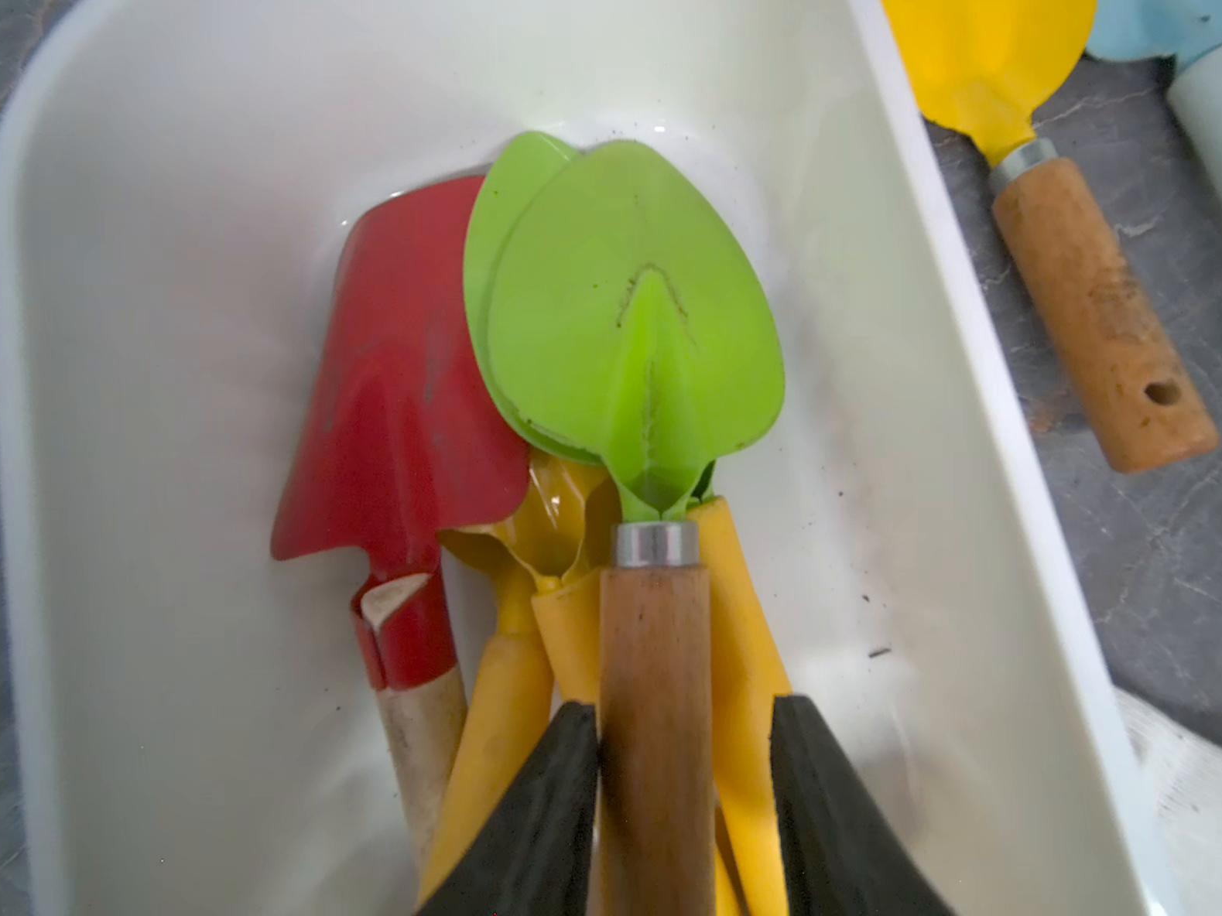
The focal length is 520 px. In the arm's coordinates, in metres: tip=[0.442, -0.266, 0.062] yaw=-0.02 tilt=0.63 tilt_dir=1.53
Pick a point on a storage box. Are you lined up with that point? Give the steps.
Storage box: at (169, 187)
Going straight down, the gripper lands at: (678, 730)
Error right in the picture ≈ -0.111 m
Error up in the picture ≈ 0.103 m
Picture right, in the arm's axes = (cos(yaw), sin(yaw)) = (cos(-0.02), sin(-0.02)) = (1.000, -0.020)
Picture up, in the arm's axes = (-sin(yaw), cos(yaw)) = (0.020, 1.000)
Move = error right × picture right + error up × picture up = -0.111 × (1.000, -0.020) + 0.103 × (0.020, 1.000) = (-0.109, 0.105) m
Goal = tip + move = (0.442, -0.266) + (-0.109, 0.105) = (0.333, -0.161) m
Length of the move = √((-0.109)² + 0.105²) = 0.151 m
Lined up (within 0.02 m)? 0.151 ≥ 0.02, so no
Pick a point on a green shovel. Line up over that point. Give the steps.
Green shovel: at (627, 310)
Going straight down, the gripper lands at: (678, 730)
Error right in the picture ≈ -0.011 m
Error up in the picture ≈ 0.079 m
Picture right, in the arm's axes = (cos(yaw), sin(yaw)) = (cos(-0.02), sin(-0.02)) = (1.000, -0.020)
Picture up, in the arm's axes = (-sin(yaw), cos(yaw)) = (0.020, 1.000)
Move = error right × picture right + error up × picture up = -0.011 × (1.000, -0.020) + 0.079 × (0.020, 1.000) = (-0.009, 0.079) m
Goal = tip + move = (0.442, -0.266) + (-0.009, 0.079) = (0.433, -0.187) m
Length of the move = √((-0.009)² + 0.079²) = 0.080 m
Lined up to begin with (within 0.02 m)? 0.080 ≥ 0.02, so no
